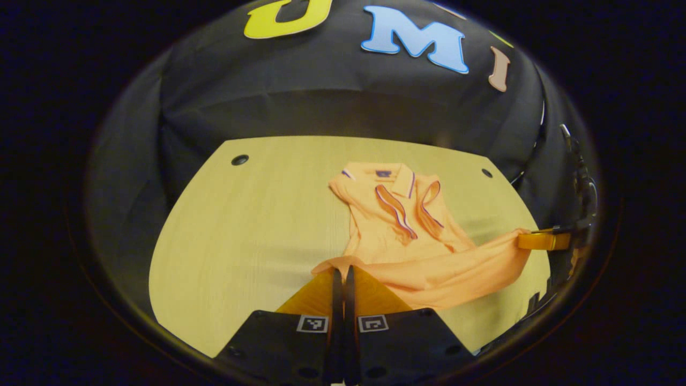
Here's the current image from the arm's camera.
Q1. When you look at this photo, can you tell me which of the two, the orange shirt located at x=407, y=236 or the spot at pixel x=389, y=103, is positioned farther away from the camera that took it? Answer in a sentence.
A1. Seen from the camera, of the orange shirt located at x=407, y=236 and the spot at pixel x=389, y=103 the further one is the spot at pixel x=389, y=103.

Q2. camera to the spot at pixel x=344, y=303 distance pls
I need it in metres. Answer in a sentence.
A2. The z-distance from the camera to the spot at pixel x=344, y=303 is 0.086m.

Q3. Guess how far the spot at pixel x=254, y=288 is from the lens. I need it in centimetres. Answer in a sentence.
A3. In camera coordinates, the spot at pixel x=254, y=288 has a depth of 21.3cm.

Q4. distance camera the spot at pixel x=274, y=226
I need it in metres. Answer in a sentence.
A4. From the lens, the spot at pixel x=274, y=226 is about 0.308m away.

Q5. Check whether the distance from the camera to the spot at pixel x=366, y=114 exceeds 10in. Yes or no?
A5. yes

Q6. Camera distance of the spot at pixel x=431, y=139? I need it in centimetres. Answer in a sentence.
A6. The distance between the lens and the spot at pixel x=431, y=139 is 58.7cm.

